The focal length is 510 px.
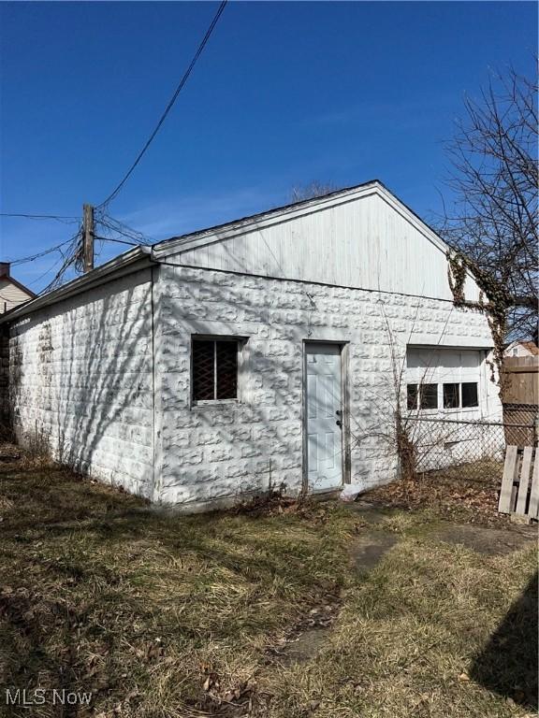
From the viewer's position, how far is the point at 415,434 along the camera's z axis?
8.95m

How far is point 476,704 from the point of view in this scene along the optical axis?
2.85 metres

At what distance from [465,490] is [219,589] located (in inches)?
205

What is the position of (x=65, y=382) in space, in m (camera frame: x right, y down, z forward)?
(-3.76, 0.44, 9.45)

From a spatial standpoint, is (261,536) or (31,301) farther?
(31,301)

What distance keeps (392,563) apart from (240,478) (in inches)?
97.4

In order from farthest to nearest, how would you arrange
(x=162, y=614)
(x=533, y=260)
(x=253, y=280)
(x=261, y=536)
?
(x=533, y=260) → (x=253, y=280) → (x=261, y=536) → (x=162, y=614)

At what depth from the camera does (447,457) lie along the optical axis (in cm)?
956

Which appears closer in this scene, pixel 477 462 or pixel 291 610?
pixel 291 610

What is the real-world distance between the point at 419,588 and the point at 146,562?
7.85 ft

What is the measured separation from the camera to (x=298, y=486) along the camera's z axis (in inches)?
292

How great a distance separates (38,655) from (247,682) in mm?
1297

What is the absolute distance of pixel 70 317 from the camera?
30.4 ft

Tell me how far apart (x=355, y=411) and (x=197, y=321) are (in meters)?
3.10

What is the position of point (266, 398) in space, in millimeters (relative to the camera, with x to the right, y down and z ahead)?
(-46, 554, 7121)

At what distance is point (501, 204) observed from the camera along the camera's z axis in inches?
480

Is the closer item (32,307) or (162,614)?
(162,614)

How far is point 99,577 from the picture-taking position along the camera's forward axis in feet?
13.8

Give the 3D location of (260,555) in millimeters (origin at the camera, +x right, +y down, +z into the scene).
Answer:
(-87, 1924, 4996)

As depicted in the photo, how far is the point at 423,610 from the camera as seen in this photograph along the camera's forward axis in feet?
12.9

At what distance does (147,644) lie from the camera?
11.0 feet

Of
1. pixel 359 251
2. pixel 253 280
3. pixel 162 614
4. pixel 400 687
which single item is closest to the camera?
pixel 400 687

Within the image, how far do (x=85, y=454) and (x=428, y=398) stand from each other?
6200mm
